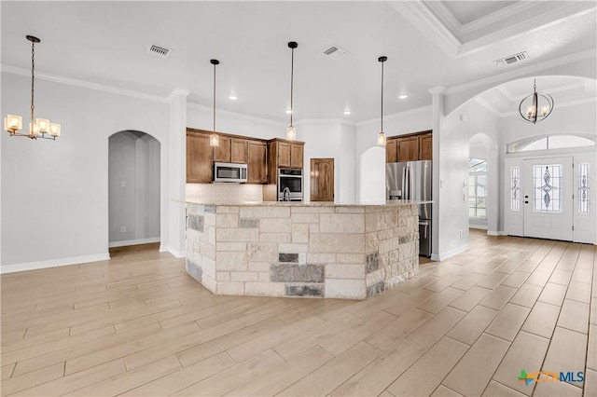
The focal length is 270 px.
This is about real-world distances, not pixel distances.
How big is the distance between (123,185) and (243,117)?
3099 millimetres

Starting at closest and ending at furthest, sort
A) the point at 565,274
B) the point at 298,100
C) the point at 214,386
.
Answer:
the point at 214,386 → the point at 565,274 → the point at 298,100

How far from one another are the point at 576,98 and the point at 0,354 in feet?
32.7

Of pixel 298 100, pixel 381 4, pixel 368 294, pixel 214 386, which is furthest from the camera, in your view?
pixel 298 100

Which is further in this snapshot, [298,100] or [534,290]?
[298,100]

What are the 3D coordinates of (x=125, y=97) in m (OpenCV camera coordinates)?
(-3.11, -1.82, 4.92)

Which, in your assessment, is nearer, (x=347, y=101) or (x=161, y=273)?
(x=161, y=273)

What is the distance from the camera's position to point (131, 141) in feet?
20.2

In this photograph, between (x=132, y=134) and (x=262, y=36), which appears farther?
(x=132, y=134)

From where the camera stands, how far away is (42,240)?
166 inches

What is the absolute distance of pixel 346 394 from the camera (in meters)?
1.62

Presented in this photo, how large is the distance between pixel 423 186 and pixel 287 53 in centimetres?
340

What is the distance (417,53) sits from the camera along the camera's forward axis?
3.57m

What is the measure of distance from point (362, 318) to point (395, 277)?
112cm

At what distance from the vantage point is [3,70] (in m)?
3.91

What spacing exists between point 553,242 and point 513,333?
18.7ft

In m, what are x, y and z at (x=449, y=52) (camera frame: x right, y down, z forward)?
(1.94, -1.88, 3.53)

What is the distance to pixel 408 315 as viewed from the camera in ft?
8.76

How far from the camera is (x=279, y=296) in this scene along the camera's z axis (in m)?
3.12

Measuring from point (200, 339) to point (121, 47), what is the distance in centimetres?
359

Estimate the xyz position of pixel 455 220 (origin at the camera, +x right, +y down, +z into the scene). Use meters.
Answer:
(3.07, 0.43, 5.34)

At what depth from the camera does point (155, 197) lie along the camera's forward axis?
258 inches

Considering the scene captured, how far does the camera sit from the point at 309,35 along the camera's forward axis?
10.4 feet
